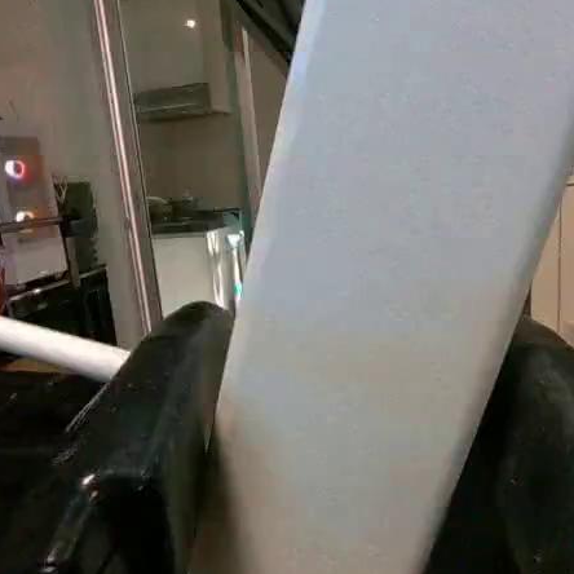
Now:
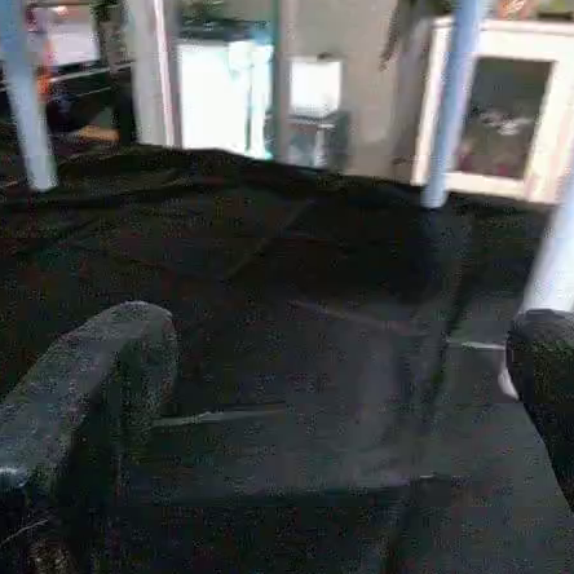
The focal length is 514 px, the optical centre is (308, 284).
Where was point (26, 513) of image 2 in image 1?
on the gripper
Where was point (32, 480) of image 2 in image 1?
on the gripper
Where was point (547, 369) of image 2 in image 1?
on the gripper
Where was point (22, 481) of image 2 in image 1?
on the gripper
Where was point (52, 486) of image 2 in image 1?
on the gripper
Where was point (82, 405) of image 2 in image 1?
on the gripper
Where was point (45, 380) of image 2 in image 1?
on the gripper
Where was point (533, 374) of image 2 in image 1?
on the gripper
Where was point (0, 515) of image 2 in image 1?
on the gripper
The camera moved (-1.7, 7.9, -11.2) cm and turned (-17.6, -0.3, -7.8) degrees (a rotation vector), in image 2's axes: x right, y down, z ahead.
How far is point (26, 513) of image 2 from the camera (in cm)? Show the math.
Same point in image 1: it moves with the camera, so can't triangulate
Depth by eye: about 5.4 cm
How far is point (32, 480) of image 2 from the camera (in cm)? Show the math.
Same point in image 1: it moves with the camera, so can't triangulate
Depth by eye: about 5.3 cm
